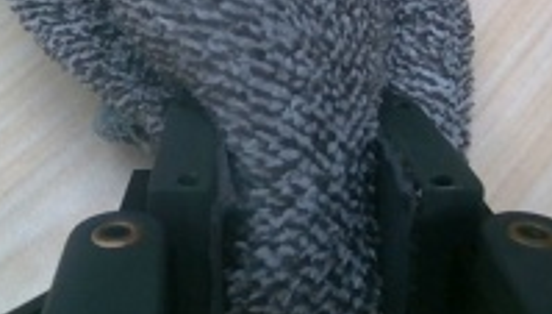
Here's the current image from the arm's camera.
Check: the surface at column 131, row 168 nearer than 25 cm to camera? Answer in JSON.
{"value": true}
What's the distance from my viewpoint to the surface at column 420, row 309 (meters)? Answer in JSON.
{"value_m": 0.078}
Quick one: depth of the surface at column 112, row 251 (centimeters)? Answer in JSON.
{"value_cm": 6.7}
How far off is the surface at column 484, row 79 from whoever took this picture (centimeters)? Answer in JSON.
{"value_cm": 14.6}
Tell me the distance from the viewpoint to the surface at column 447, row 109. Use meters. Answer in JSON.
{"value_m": 0.097}
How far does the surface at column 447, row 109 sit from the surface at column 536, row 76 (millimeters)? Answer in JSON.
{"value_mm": 62}
